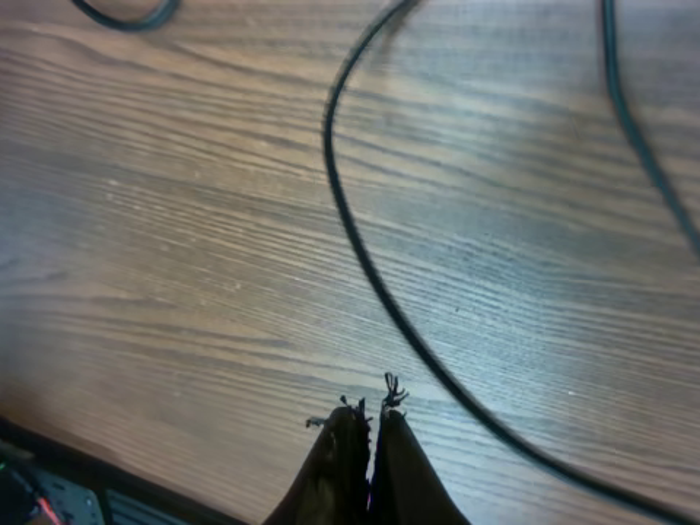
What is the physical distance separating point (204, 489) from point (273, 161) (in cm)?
30.4

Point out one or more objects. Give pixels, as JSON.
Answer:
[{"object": "cable strand", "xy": [352, 239]}]

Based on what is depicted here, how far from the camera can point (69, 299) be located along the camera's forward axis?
363 mm

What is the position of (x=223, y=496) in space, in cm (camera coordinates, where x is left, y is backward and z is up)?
(10.4, -40.0, -19.5)

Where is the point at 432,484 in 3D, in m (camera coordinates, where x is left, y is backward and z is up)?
(-0.011, -0.063, -0.030)

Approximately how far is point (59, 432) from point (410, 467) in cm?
50.2

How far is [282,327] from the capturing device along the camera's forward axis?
0.292m

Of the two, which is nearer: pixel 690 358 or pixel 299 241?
pixel 690 358

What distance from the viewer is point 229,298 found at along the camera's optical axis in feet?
0.979

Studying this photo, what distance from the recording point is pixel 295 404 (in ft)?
1.040

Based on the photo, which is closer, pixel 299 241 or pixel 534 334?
pixel 534 334

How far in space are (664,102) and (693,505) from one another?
206 mm

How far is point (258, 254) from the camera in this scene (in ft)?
0.900

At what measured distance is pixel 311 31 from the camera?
0.209m

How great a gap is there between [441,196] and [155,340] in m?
0.238

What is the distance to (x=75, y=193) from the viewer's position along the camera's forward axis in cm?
31.2

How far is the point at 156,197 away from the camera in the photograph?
0.286 metres

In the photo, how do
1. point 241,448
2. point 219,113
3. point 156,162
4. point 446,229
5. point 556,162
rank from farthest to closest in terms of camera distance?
1. point 241,448
2. point 156,162
3. point 219,113
4. point 446,229
5. point 556,162
